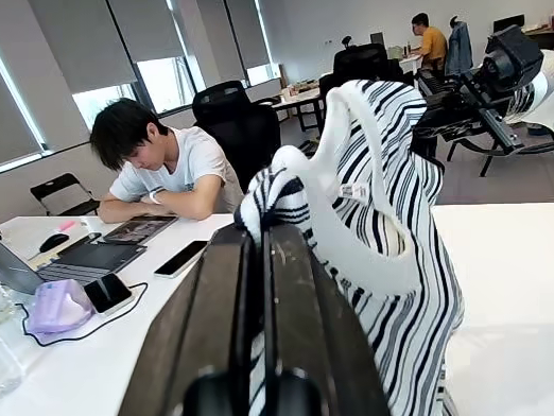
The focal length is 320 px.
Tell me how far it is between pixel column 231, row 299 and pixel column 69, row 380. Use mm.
I'd say 659 mm.
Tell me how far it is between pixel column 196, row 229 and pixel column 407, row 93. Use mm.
I'd say 904 mm.
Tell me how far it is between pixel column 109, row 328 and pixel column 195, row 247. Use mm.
I'd say 285 mm.
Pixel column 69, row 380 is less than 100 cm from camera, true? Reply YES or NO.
YES.
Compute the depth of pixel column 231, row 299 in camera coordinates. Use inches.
2.5 in.
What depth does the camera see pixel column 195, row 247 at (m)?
It's roughly 0.866 m from the lens.
